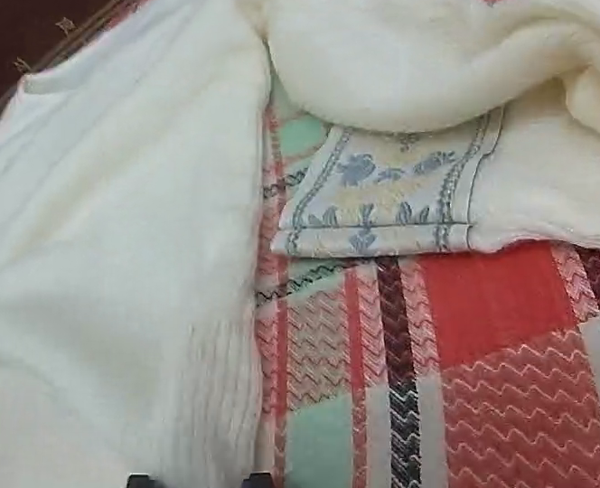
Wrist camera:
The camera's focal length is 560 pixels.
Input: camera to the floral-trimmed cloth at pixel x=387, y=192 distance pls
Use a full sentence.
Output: In this image, the depth of the floral-trimmed cloth at pixel x=387, y=192 is roughly 156 mm.
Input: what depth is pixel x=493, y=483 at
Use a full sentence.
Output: Pixel x=493, y=483 sits 96 mm from the camera.
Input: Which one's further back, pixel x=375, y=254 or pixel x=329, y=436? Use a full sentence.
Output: Seen from the camera, of pixel x=375, y=254 and pixel x=329, y=436 the further one is pixel x=375, y=254.
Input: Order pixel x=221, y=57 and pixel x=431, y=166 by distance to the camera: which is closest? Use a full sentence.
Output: Looking at pixel x=221, y=57 and pixel x=431, y=166, what sits nearer the lens is pixel x=431, y=166.
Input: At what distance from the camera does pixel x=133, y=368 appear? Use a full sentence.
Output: Pixel x=133, y=368 is at a depth of 166 mm.
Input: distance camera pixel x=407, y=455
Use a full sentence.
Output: Relative to the camera, pixel x=407, y=455 sits at a depth of 110 mm.
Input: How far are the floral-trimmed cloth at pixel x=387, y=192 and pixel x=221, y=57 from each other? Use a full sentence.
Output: Between the floral-trimmed cloth at pixel x=387, y=192 and pixel x=221, y=57, the distance is 131 mm.
